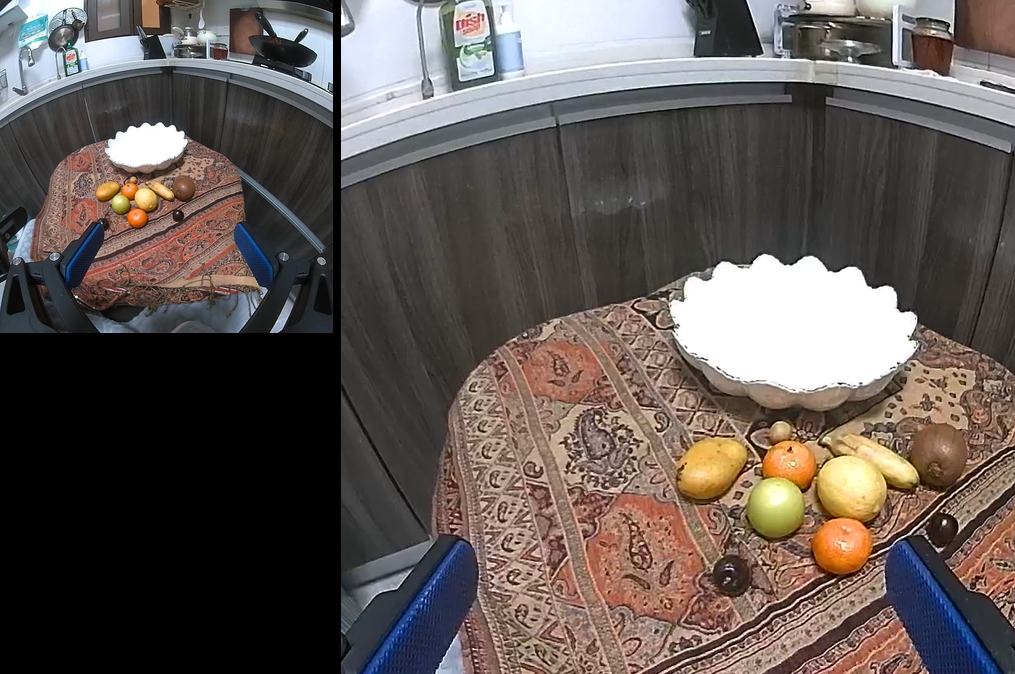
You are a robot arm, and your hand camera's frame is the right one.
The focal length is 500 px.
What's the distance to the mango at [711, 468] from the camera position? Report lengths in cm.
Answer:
The mango at [711, 468] sits about 41.5 centimetres away.
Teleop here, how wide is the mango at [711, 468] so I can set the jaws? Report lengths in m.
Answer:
roughly 0.050 metres
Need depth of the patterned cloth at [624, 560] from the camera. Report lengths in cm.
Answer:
Close to 37.7 centimetres.
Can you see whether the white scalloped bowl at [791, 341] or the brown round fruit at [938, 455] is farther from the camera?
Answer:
The white scalloped bowl is the farther one.
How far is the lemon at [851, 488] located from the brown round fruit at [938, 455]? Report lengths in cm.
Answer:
Roughly 10.0 centimetres in a straight line.
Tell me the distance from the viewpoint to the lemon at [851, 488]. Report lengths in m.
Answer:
I'd estimate 0.374 metres.
